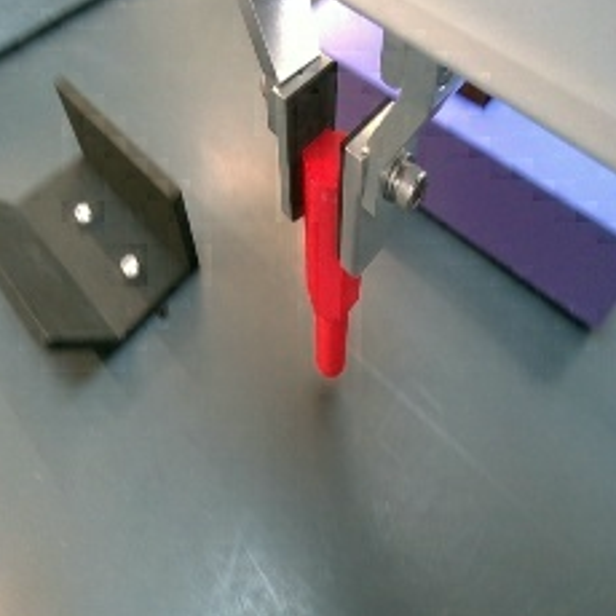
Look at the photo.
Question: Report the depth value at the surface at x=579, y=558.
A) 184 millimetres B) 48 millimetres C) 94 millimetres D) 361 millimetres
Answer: A)

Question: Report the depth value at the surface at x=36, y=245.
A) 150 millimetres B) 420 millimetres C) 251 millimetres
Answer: C)

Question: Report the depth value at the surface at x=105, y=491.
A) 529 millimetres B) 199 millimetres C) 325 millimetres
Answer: B)

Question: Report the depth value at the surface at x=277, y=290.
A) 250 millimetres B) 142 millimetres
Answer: A)

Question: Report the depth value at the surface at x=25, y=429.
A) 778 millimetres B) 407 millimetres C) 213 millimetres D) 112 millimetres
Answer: C)

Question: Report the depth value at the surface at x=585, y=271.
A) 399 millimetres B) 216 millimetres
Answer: B)

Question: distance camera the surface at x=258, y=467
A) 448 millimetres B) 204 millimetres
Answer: B)

